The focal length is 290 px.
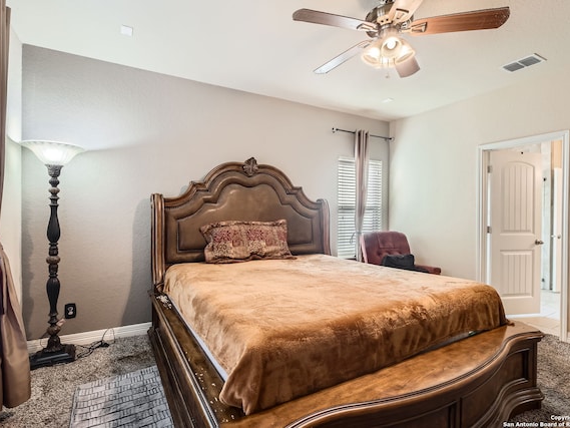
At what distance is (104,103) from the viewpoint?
9.45 ft

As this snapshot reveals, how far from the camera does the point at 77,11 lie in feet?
7.02

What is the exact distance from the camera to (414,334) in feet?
5.21

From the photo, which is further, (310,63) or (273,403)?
(310,63)

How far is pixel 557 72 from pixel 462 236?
2.00 meters

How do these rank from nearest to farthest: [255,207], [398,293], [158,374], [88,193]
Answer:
[398,293] < [158,374] < [88,193] < [255,207]

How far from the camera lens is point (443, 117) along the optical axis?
418cm

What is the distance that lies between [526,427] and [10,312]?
10.3 feet

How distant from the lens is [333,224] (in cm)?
439

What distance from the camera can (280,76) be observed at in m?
3.26

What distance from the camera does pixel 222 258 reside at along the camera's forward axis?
9.73 feet

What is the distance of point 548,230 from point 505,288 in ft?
8.07

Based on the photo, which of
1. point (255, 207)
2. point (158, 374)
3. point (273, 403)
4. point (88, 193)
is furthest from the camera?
point (255, 207)

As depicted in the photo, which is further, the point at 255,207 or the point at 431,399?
the point at 255,207

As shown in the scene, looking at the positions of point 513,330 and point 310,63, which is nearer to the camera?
point 513,330

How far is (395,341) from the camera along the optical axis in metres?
1.51

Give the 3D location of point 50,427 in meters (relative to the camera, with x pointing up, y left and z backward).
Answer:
(-1.27, 1.40, -1.69)

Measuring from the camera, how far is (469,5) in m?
2.12

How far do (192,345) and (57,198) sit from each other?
1831mm

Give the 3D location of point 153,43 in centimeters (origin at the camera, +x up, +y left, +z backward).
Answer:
(152, 117, -257)

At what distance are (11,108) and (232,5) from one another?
1978 millimetres

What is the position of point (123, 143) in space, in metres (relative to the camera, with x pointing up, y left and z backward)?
(0.72, 1.67, -2.97)

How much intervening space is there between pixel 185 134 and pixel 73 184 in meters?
1.23
